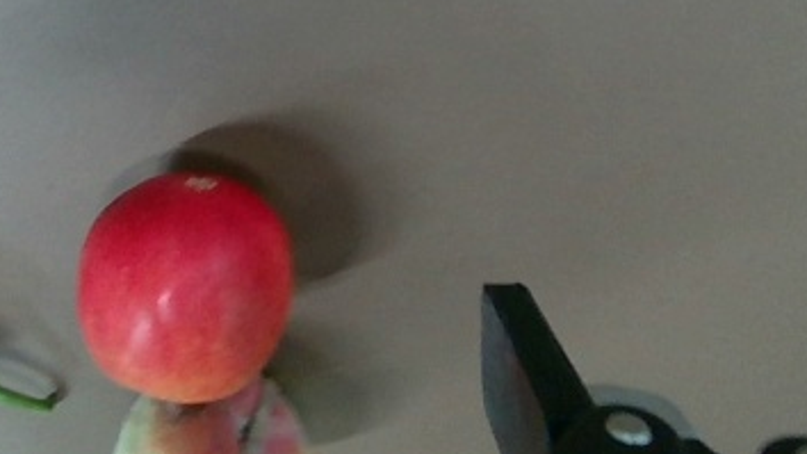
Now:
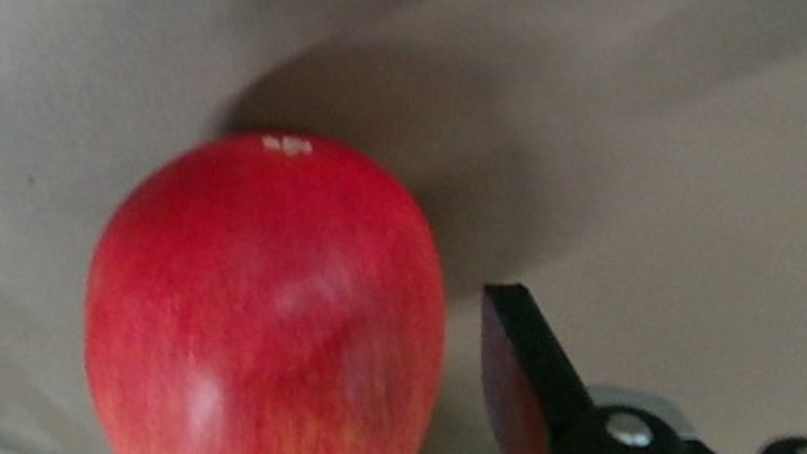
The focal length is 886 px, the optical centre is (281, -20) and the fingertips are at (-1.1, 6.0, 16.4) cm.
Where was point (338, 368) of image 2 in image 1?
[214, 310]
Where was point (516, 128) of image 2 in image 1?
[352, 177]
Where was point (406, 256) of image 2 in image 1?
[263, 251]
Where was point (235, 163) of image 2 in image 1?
[167, 193]
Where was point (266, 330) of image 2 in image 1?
[176, 287]
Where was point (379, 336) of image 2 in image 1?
[239, 294]
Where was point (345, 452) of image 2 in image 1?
[214, 355]
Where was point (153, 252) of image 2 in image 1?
[118, 241]
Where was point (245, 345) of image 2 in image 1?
[163, 295]
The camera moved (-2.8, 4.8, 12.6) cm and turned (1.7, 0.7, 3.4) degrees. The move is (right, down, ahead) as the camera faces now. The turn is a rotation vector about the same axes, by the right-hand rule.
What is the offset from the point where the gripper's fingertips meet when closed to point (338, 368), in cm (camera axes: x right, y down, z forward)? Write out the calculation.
Same point in image 1: (214, 310)
Lens distortion: small
Corrected for the turn = (214, 310) rotated by (-1.7, -0.7, -3.4) degrees = (223, 344)
Disparity in x = 223 - 338 = -115 px
Pixels from centre = 223 - 281 = -58 px
Depth = (focal length * move right - pixels from centre * move ahead) / disparity = (886 * (-2.8) - (-58) * 12.6) / (-115) = (-2480.8 - (-730.8)) / (-115) = -1750 / (-115) = 15.2 cm
Right of the camera = (x - centre x) * depth / focal length = (338 - 281) * 15.2 / 886 = 1.0 cm
Down from the camera = (y - centre y) * depth / focal length = (368 - (-20)) * 15.2 / 886 = 6.7 cm
From the fingertips = (right, down, depth) - fingertips = (1.0, 6.7, 15.2) - (-1.1, 6.0, 16.4) = (2.1, 0.7, -1.2) cm
Between the fingers? maybe
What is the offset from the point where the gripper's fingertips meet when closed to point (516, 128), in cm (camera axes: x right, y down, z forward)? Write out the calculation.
Same point in image 1: (352, 177)
Lens distortion: small
Corrected for the turn = (352, 177) rotated by (-1.7, -0.7, -3.4) degrees = (354, 200)
Disparity in x = 354 - 516 = -162 px
Pixels from centre = 354 - 281 = 73 px
Depth = (focal length * move right - pixels from centre * move ahead) / disparity = (886 * (-2.8) - 73 * 12.6) / (-162) = (-2480.8 - 919.8) / (-162) = -3400.6 / (-162) = 21.0 cm
Right of the camera = (x - centre x) * depth / focal length = (516 - 281) * 21.0 / 886 = 5.6 cm
Down from the camera = (y - centre y) * depth / focal length = (128 - (-20)) * 21.0 / 886 = 3.5 cm
From the fingertips = (right, down, depth) - fingertips = (5.6, 3.5, 21.0) - (-1.1, 6.0, 16.4) = (6.7, -2.5, 4.6) cm
Between the fingers? no
